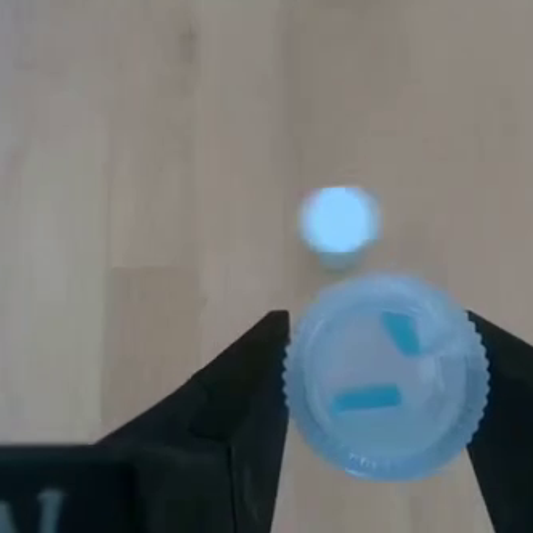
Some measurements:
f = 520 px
Any idea how wide the medicine bottle @ (386, 378) is, in millimetres? Number only.
Answer:
32
What's the depth of the medicine bottle @ (386, 378) in this frame, in millimetres? Number only.
Answer:
80
